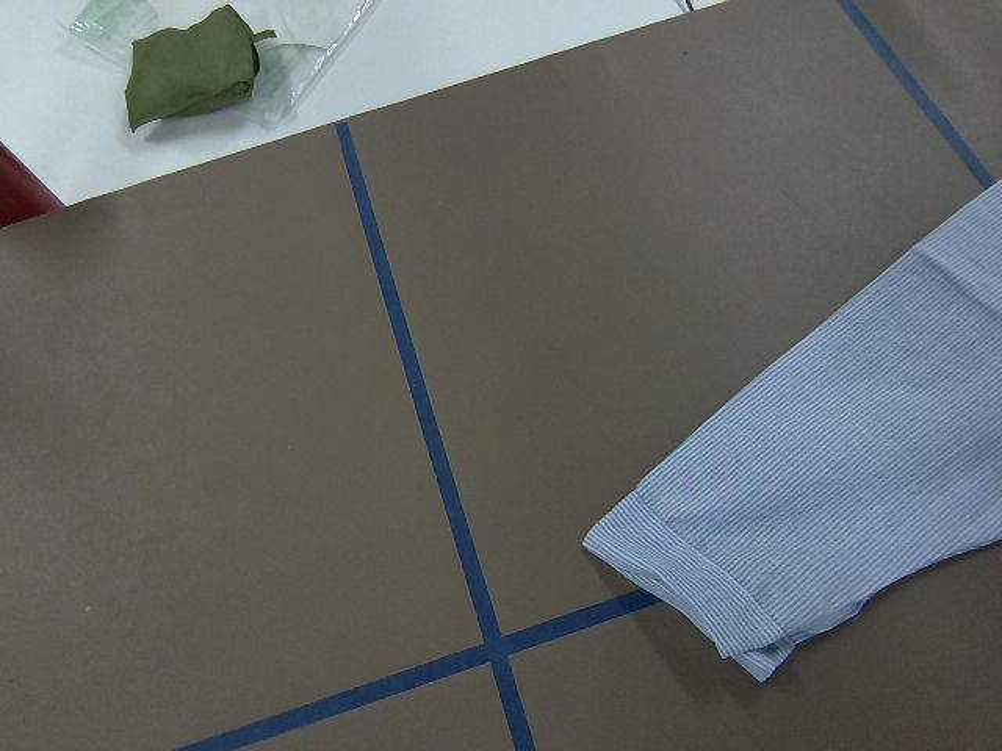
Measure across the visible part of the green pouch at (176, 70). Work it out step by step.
Physical size ≈ 12.8 cm
Edge pixels: (128, 85), (257, 47)
Size in pixels = √((257 - 128)² + (85 - 47)²) = 134 px
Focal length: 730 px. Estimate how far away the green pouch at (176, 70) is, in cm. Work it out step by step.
Depth = focal length · physical size / size in pixels = 730 · 12.8 / 134 = 69.7 cm
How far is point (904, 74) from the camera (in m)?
0.526
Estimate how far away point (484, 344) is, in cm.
46.8
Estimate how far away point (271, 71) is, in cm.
71.9
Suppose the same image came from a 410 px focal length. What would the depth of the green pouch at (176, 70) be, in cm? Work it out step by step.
Depth = focal length · physical size / size in pixels = 410 · 12.8 / 134 = 39.2 cm
